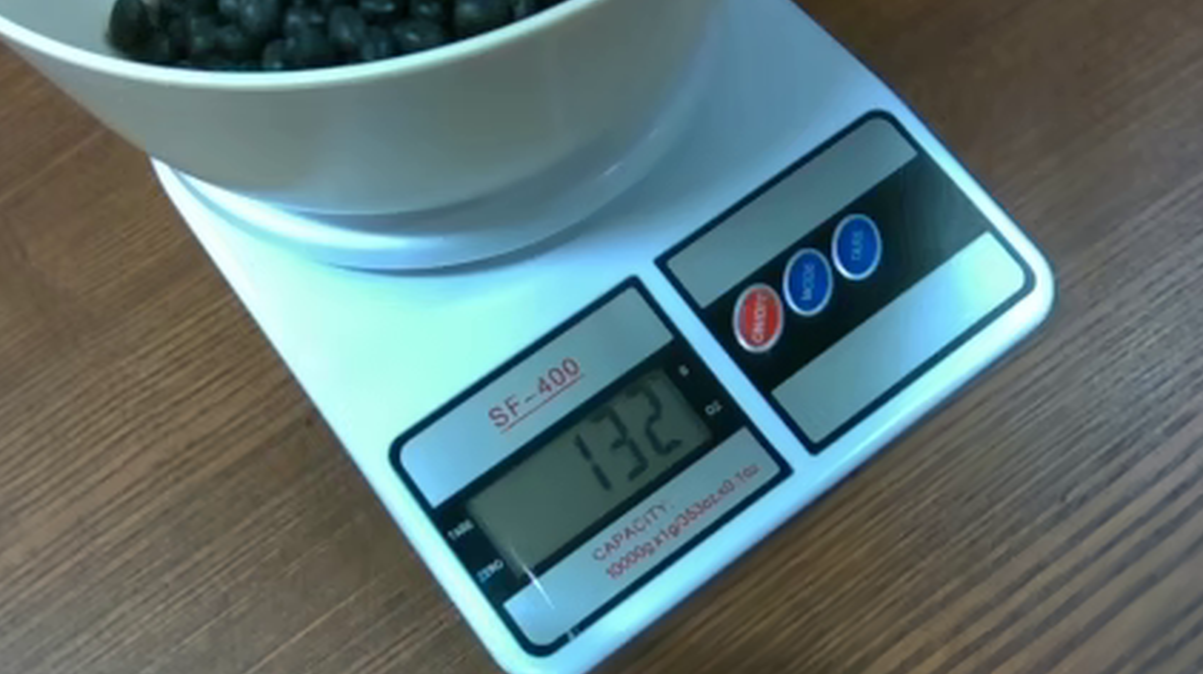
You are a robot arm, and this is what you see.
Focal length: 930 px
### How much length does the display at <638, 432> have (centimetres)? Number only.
5.1

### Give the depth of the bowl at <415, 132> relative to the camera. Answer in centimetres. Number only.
14.6

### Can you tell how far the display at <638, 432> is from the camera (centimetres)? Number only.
19.8

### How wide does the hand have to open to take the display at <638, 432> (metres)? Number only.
0.020

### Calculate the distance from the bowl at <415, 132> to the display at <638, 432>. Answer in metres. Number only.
0.080

